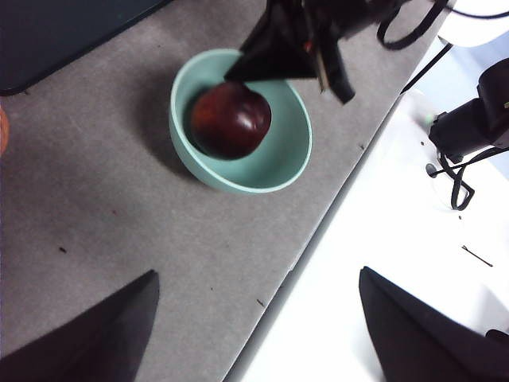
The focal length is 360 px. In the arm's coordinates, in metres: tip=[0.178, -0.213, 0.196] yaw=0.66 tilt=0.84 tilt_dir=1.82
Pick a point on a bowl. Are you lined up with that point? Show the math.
Bowl: at (285, 143)
Going straight down, the gripper lands at: (168, 314)
Error right in the image: about 0.083 m
Error up in the image: about 0.144 m
Image right, in the arm's axes = (cos(yaw), sin(yaw)) = (cos(0.66), sin(0.66)) = (0.790, 0.613)
Image up, in the arm's axes = (-sin(yaw), cos(yaw)) = (-0.613, 0.790)
Move = error right * image right + error up * image up = 0.083 * (0.790, 0.613) + 0.144 * (-0.613, 0.790) = (-0.023, 0.165) m
Goal = tip + move = (0.178, -0.213) + (-0.023, 0.165) = (0.155, -0.048) m
Distance to move = sqrt((-0.023)^2 + 0.165^2) = 0.167 m
Lined up (within 0.02 m)? 0.167 >= 0.02, so no
